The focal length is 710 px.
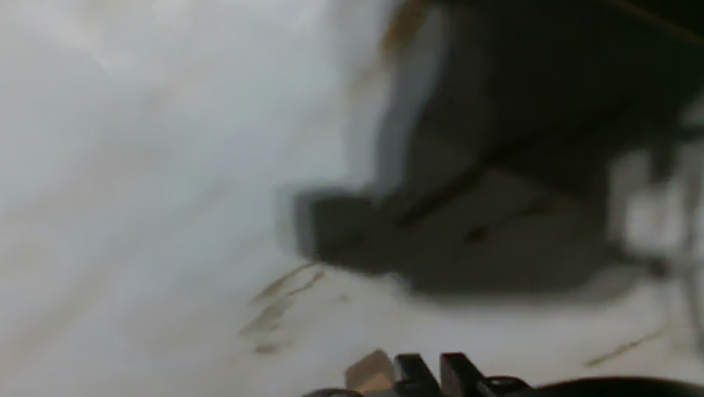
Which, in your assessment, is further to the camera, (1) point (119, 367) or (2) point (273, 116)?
(1) point (119, 367)

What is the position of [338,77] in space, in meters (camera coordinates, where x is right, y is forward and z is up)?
(-0.005, 0.285, 0.048)

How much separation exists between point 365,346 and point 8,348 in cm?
16.1

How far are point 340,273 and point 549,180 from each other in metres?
0.10

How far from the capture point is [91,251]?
0.992 ft

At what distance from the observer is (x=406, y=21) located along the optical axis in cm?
28.0

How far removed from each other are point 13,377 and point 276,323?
124 mm

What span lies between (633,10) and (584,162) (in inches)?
3.30

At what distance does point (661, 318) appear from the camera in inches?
12.92

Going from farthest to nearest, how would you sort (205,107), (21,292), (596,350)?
1. (596,350)
2. (21,292)
3. (205,107)

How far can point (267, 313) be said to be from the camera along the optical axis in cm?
31.7

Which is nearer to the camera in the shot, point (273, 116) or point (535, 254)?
point (273, 116)

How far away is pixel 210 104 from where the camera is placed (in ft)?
0.94

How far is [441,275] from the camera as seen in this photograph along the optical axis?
31.5 cm

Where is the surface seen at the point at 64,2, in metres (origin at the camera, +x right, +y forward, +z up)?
(-0.110, 0.270, 0.075)

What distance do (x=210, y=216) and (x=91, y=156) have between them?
5.4 centimetres

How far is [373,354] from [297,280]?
5.0 cm

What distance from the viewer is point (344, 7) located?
0.28 meters

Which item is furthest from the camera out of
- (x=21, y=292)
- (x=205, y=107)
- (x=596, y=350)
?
(x=596, y=350)

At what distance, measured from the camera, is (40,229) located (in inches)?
11.73

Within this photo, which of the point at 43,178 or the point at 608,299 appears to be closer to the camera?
the point at 43,178

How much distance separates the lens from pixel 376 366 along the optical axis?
0.32 meters

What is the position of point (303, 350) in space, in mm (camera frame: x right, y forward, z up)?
(-22, 324, -69)
